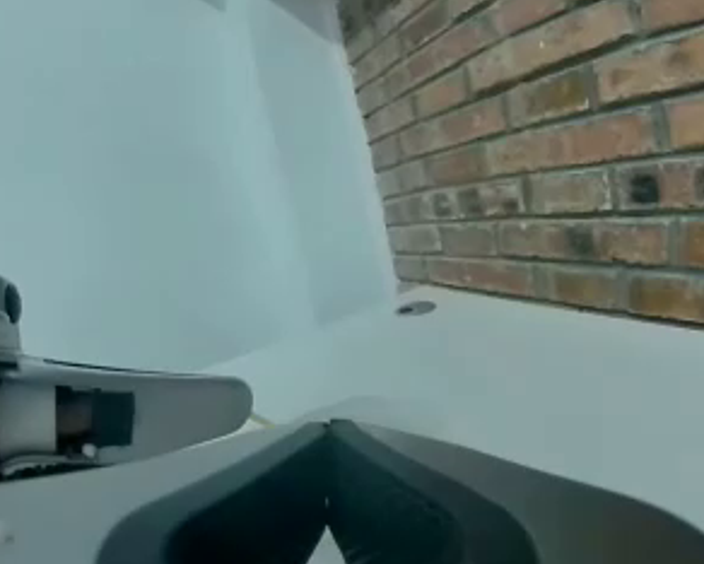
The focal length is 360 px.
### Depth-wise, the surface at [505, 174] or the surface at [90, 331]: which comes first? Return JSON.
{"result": "surface at [505, 174]"}

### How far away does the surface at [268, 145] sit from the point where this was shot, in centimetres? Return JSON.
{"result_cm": 66.7}

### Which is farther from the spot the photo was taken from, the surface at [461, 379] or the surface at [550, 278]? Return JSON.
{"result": "surface at [550, 278]"}

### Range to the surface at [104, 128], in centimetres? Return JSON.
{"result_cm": 61.5}

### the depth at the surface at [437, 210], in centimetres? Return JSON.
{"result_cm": 60.5}

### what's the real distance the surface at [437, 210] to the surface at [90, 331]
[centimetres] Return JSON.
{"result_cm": 71.9}

